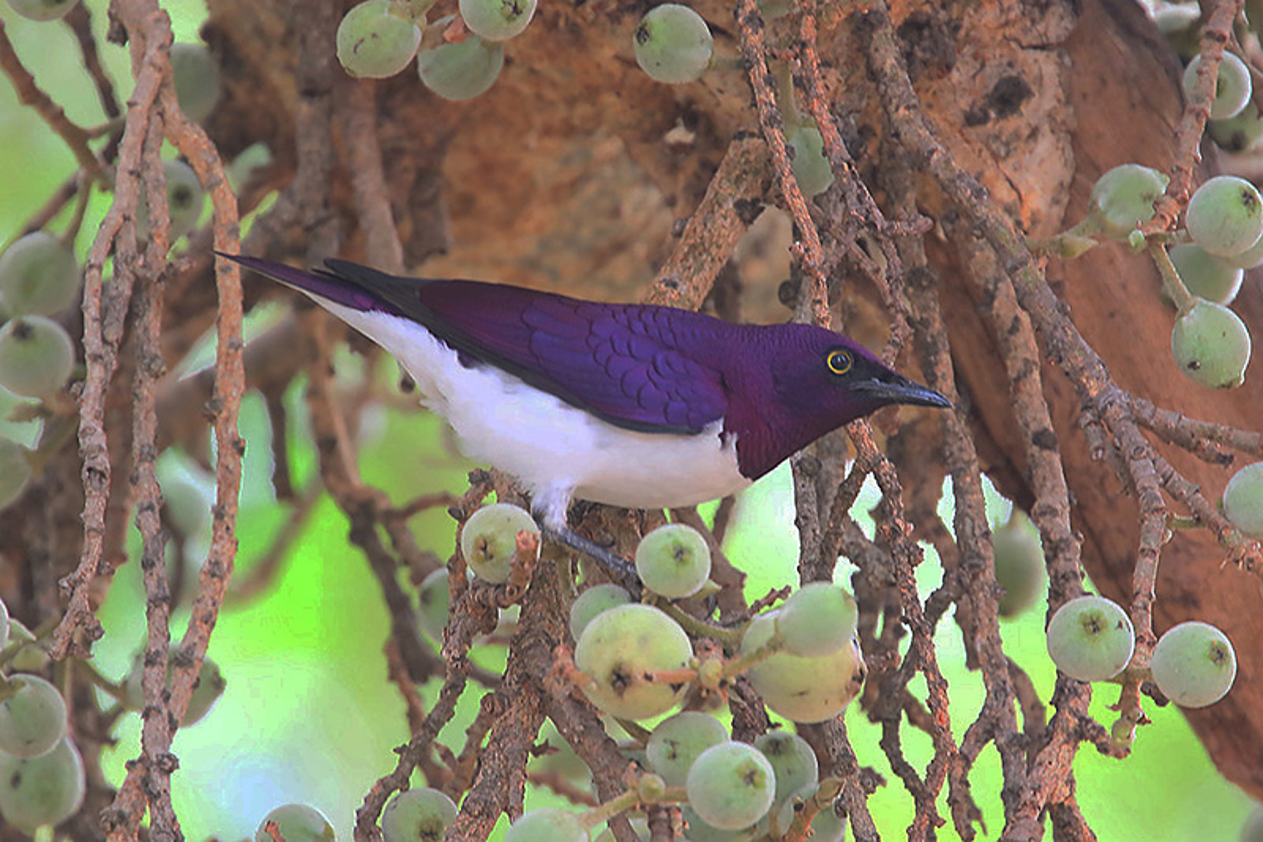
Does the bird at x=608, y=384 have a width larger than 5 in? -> nope
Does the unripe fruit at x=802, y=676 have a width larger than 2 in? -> nope
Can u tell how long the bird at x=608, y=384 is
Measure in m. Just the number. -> 0.197
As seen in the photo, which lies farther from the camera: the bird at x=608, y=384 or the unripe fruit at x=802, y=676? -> bird
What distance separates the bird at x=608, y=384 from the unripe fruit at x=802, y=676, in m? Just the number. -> 0.157
